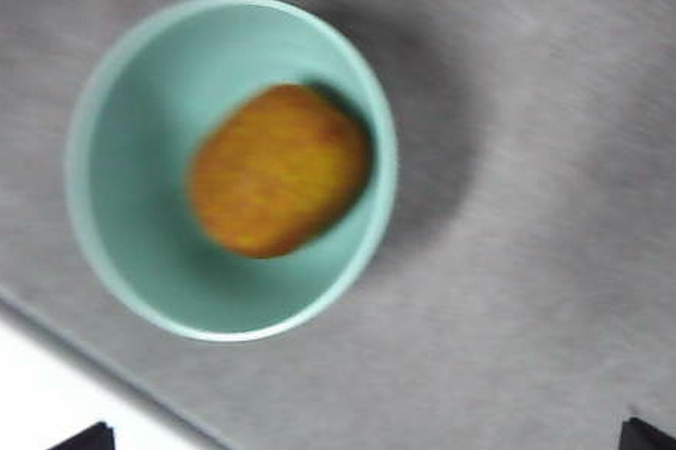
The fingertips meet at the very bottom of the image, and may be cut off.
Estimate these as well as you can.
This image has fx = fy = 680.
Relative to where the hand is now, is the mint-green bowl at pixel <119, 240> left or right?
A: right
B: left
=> B
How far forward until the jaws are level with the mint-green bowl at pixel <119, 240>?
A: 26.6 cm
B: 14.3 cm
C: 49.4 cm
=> B
